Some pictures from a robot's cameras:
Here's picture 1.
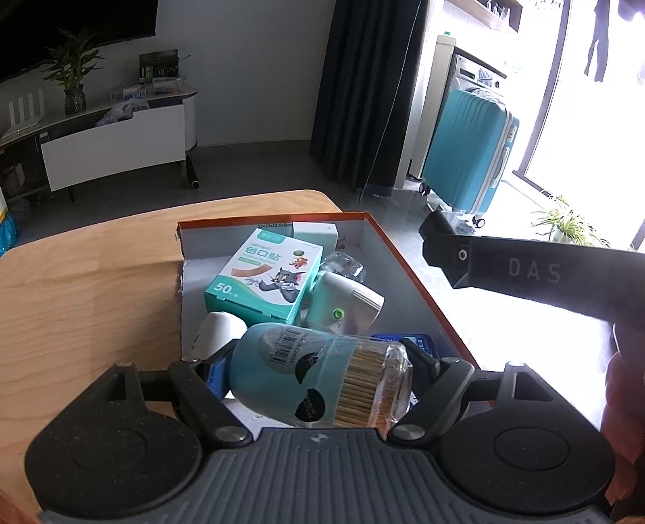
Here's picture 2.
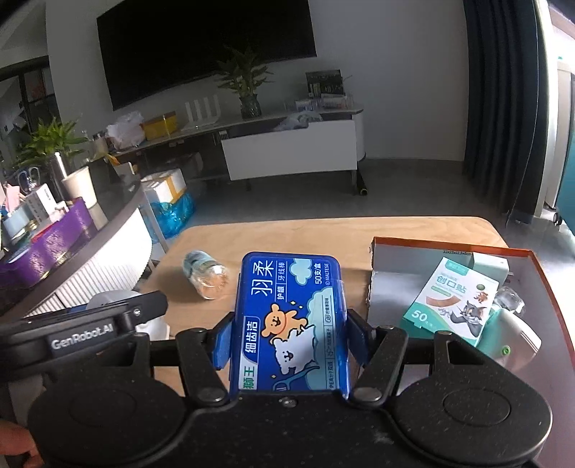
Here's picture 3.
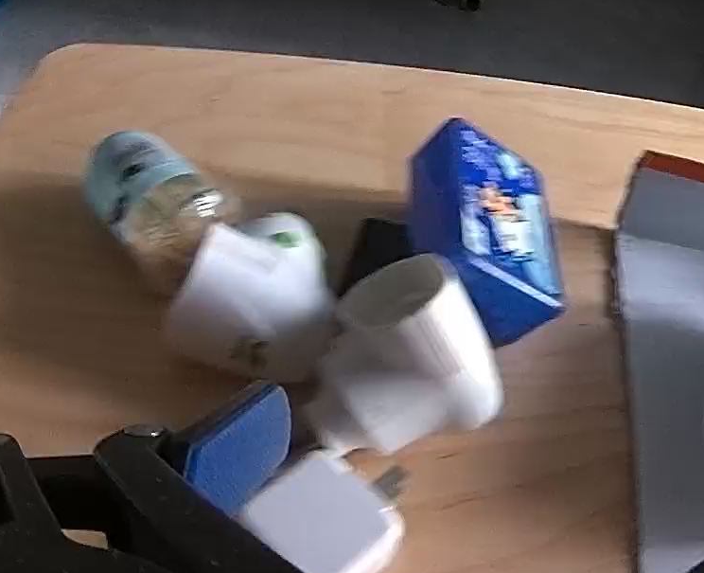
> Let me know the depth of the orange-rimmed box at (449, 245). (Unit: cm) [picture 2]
27.6
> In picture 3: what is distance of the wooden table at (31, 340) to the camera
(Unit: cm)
26.8
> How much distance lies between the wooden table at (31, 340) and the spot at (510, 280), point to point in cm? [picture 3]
19.2
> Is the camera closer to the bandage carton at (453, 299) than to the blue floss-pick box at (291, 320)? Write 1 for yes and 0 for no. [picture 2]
0
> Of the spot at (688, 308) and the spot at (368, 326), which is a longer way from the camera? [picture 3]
spot at (688, 308)
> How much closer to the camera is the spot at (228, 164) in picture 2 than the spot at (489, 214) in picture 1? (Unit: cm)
32.0
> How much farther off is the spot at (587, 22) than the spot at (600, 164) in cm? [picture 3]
89.8
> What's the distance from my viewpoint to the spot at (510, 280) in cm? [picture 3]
25.6
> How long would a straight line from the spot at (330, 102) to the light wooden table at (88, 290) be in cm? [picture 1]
140.9
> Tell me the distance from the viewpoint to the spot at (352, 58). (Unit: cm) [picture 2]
111.9
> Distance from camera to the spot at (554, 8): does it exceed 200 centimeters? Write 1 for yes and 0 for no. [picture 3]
0
